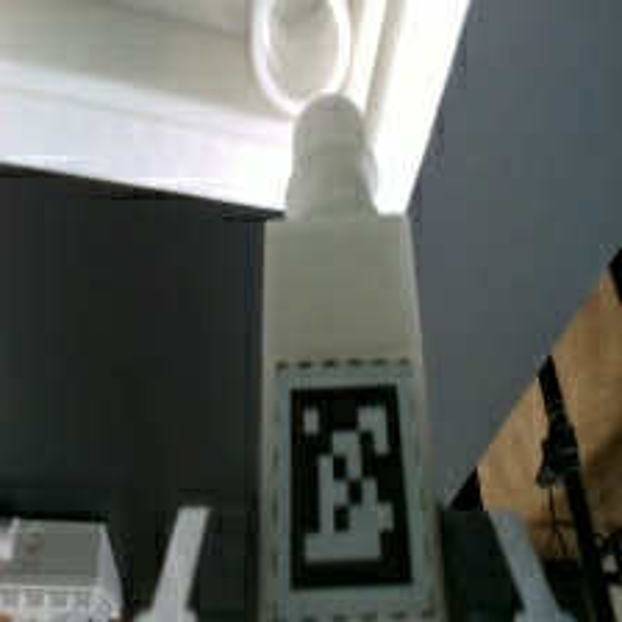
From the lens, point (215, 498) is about 38.2 centimeters away.
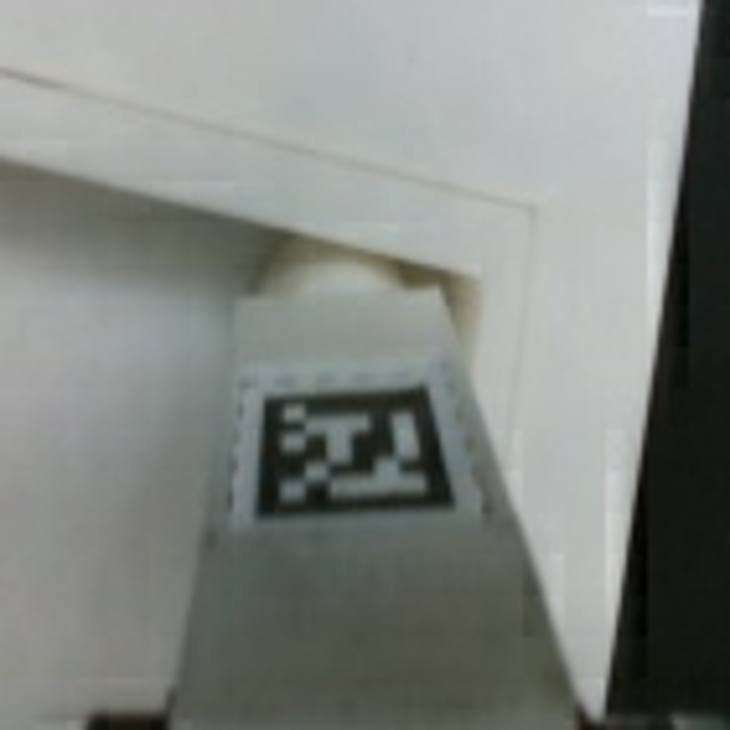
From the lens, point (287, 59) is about 11.3 centimeters away.
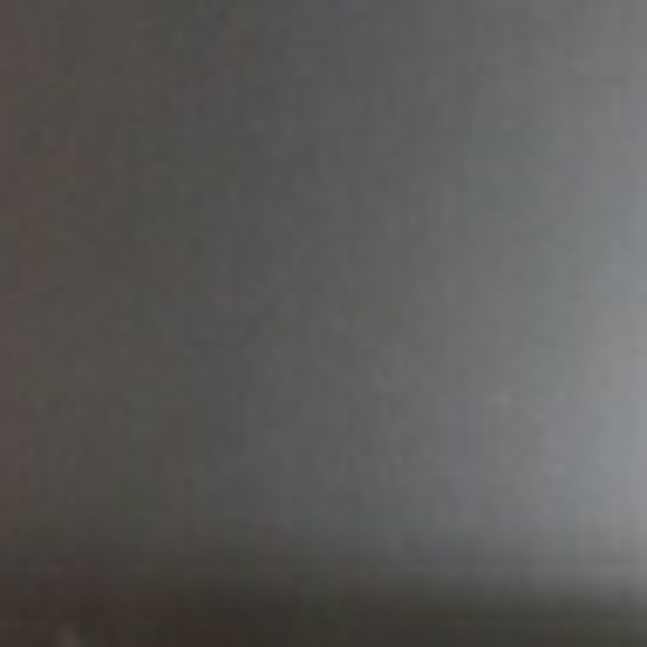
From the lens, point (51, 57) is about 13.0 centimeters away.
